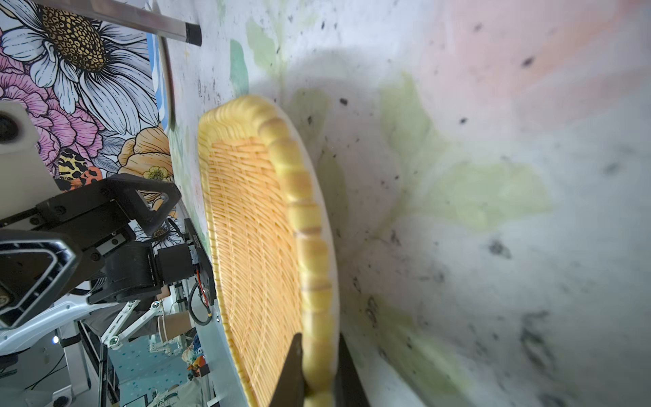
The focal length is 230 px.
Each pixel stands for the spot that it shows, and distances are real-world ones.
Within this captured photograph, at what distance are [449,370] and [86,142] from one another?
29.50 inches

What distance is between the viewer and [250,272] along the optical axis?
17.7cm

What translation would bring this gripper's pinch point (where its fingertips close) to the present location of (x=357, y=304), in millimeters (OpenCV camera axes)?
(18, -14, 7)

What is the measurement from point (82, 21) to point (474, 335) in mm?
739

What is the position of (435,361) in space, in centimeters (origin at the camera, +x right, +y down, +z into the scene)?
(3.9, 4.5, 7.5)

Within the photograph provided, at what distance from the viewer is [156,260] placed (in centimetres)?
38.4

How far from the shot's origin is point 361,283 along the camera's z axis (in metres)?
0.097

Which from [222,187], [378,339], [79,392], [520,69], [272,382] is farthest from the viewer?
[79,392]

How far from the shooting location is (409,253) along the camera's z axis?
77mm

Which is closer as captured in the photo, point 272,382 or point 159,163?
point 272,382

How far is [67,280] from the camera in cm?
15.0

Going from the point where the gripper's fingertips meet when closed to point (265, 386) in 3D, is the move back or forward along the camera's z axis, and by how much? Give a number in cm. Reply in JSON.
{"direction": "forward", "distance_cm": 7.1}

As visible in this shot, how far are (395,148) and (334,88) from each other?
3.7 centimetres

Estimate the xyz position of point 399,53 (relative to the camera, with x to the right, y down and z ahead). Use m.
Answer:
(0.024, -0.045, 0.068)

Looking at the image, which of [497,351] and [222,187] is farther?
[222,187]

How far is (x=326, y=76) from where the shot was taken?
9.3 cm

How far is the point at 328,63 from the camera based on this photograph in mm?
91

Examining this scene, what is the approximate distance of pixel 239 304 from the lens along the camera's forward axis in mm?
204

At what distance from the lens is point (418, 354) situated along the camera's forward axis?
0.080 meters

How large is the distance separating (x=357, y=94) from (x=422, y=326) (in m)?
0.079

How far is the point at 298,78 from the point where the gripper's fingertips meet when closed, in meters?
0.112

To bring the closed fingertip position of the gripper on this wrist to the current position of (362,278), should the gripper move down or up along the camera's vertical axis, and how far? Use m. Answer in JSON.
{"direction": "up", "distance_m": 0.025}

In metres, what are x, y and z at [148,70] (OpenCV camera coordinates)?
(-0.392, -0.311, 0.523)

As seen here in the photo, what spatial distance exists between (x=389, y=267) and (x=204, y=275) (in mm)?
386

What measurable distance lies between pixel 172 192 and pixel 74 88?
49.5 centimetres

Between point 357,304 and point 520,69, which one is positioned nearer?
point 520,69

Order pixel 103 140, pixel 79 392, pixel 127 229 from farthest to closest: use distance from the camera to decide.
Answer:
1. pixel 79 392
2. pixel 103 140
3. pixel 127 229
